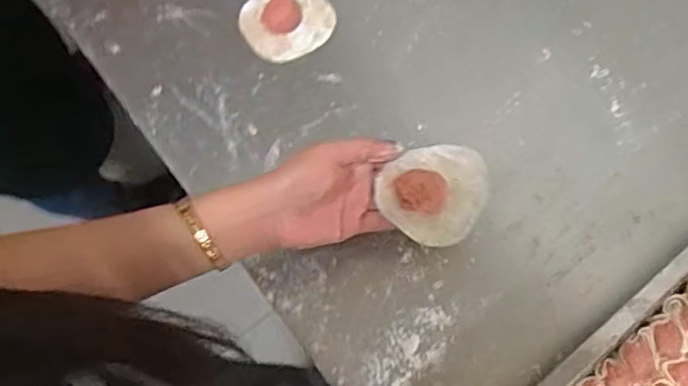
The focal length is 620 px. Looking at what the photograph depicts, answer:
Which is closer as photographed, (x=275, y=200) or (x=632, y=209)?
(x=275, y=200)

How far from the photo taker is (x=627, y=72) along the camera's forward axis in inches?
21.16

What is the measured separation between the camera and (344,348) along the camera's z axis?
504 millimetres

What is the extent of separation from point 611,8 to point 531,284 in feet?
0.907

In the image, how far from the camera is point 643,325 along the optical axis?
447 millimetres

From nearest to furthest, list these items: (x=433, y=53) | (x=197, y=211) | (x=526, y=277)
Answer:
(x=197, y=211), (x=526, y=277), (x=433, y=53)

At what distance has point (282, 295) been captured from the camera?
52.4cm

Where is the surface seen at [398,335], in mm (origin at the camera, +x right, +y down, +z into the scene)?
(45, 117, 501)

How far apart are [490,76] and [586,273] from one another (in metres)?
0.199

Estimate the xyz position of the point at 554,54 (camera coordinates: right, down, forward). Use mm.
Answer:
(195, -129, 550)

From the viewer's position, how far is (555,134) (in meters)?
0.530

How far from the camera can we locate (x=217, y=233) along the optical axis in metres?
0.438

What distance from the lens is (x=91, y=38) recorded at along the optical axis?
61.7 centimetres

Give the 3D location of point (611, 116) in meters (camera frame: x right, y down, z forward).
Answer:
(0.241, -0.070, 0.529)

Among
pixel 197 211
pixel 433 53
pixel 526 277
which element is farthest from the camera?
pixel 433 53

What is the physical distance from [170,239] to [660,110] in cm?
42.5

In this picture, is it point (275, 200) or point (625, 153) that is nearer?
point (275, 200)

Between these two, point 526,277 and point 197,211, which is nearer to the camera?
point 197,211

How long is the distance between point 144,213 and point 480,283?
0.262m

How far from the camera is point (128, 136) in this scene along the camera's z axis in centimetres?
89.7

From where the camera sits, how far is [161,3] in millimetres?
628

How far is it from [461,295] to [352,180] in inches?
5.27

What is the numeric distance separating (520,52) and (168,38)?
0.337 m
